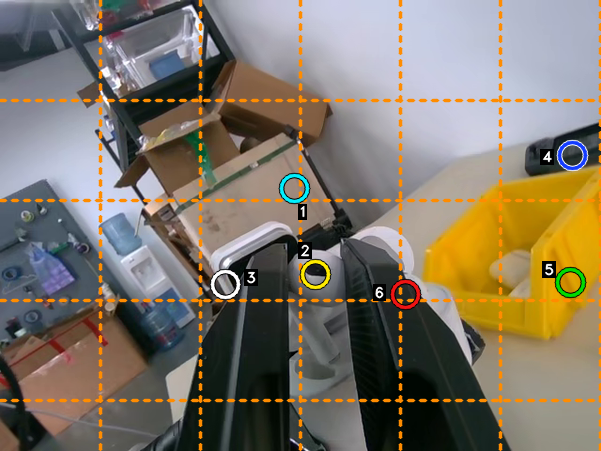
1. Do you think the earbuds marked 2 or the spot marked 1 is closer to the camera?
Out of the earbuds marked 2 and the spot marked 1, closest to the camera is the earbuds marked 2.
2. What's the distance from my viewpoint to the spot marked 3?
Looking through the camera, the spot marked 3 is about 182 mm away.
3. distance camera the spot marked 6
The range from the camera to the spot marked 6 is 70 mm.
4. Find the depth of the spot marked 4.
Looking through the camera, the spot marked 4 is about 546 mm away.
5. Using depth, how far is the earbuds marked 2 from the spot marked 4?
In the real scene, the earbuds marked 2 and the spot marked 4 are separated by 616 mm, point to point.
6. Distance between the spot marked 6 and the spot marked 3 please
The segment joining the spot marked 6 and the spot marked 3 has a length of 125 mm.
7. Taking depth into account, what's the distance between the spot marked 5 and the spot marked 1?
The distance of the spot marked 5 from the spot marked 1 is about 903 mm.
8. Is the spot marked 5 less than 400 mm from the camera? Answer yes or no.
Yes
